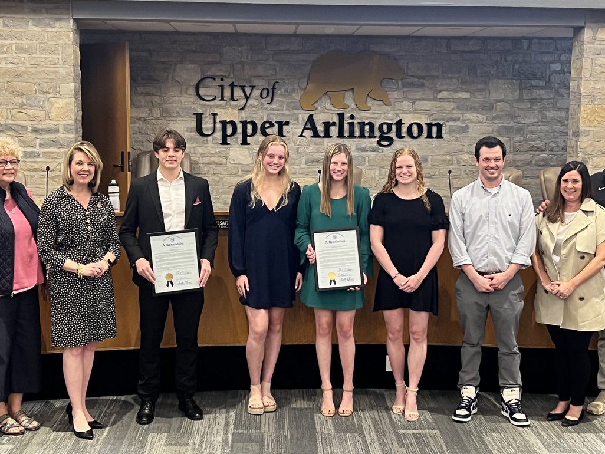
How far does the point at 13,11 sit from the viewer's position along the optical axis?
5886 millimetres

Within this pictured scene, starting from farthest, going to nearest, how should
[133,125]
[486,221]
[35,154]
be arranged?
[133,125] → [35,154] → [486,221]

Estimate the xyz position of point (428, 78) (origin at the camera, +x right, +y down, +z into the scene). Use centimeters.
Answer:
(136, -160, 782)

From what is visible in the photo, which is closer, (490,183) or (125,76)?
(490,183)

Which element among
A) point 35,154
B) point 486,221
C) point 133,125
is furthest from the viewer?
point 133,125

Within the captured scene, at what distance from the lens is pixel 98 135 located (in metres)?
7.05

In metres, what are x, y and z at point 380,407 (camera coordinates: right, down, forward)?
(0.46, 1.07, 4.29)

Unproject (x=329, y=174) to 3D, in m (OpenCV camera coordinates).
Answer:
(0.15, -0.29, 3.93)

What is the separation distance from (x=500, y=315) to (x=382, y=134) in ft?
13.7

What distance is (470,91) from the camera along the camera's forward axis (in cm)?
784

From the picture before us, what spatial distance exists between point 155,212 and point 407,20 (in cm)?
319

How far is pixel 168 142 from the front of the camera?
3839 millimetres

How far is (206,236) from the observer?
4033 mm

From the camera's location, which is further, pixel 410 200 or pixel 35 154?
pixel 35 154

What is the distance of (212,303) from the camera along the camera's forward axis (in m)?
4.41

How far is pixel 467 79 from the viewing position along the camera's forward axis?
7.83 m

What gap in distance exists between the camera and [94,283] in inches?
148

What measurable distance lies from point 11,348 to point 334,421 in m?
1.77

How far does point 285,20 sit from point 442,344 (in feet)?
10.00

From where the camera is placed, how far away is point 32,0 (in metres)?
5.89

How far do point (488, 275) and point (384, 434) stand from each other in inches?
40.2

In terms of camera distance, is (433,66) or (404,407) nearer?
(404,407)

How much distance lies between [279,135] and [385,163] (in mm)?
1184
